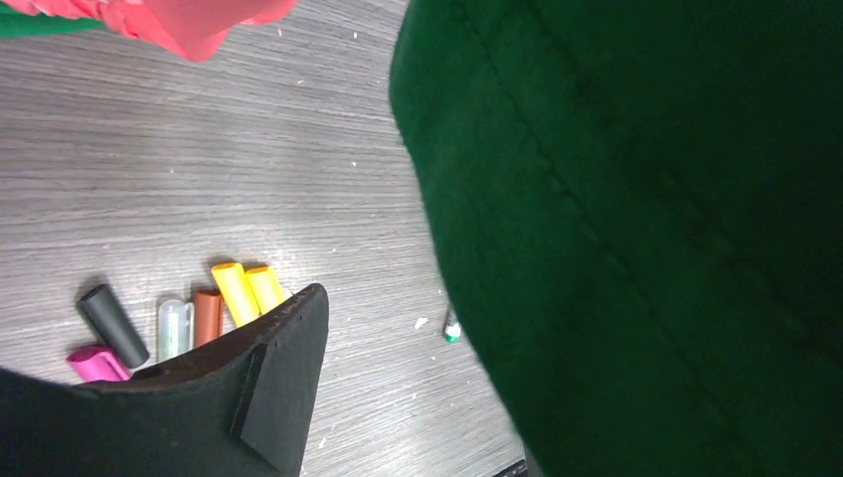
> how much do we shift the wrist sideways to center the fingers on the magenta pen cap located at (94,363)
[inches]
6 inches to the left
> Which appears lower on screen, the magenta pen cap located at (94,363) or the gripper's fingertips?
the magenta pen cap located at (94,363)
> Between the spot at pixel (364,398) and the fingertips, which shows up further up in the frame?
the fingertips
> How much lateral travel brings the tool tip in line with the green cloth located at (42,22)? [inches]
5 inches to the left
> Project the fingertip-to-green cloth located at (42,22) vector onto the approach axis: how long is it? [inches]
3 inches
